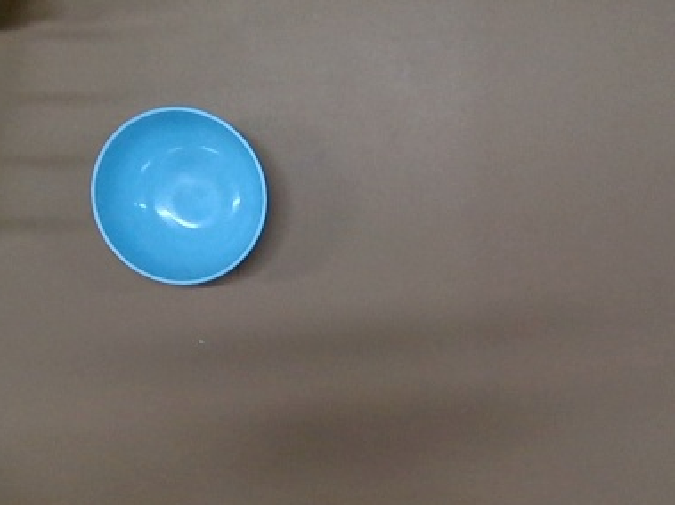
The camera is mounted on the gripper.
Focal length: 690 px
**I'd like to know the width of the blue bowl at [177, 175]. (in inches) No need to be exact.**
5 in.

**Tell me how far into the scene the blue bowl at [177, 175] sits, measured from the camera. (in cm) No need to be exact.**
56 cm.

